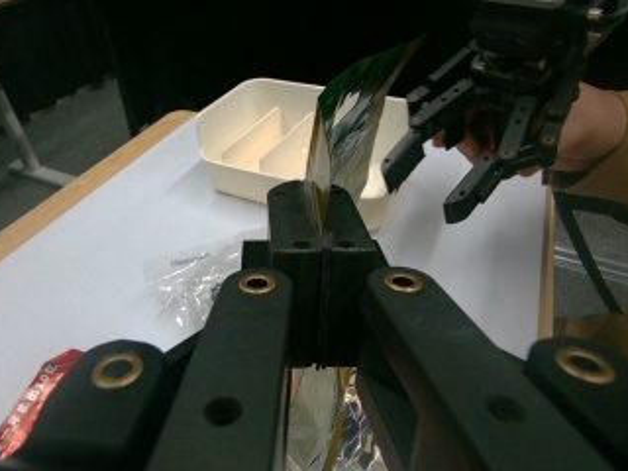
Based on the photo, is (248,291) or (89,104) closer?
(248,291)

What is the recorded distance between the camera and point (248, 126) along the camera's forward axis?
1.817 feet

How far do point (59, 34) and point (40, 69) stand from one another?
8.89 inches

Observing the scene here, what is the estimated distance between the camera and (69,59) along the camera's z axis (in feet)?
7.466

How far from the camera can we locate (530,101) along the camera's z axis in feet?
0.878

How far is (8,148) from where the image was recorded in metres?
1.961

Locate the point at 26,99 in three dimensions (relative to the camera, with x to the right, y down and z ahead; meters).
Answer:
(-1.522, -0.723, 2.115)

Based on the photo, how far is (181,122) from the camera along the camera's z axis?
2.293 feet

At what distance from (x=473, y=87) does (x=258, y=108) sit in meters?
0.324

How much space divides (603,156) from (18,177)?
82.46 inches

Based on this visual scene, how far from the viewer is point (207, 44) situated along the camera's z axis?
1198 millimetres

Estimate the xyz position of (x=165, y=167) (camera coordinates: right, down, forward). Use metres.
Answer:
(-0.201, -0.092, 0.562)

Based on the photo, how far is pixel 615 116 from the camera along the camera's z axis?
0.321m

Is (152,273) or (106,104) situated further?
(106,104)

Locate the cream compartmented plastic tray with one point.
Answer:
[273,138]

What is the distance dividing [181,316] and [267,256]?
29.6 centimetres

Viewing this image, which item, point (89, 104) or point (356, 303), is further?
point (89, 104)

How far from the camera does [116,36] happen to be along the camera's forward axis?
1.284 m
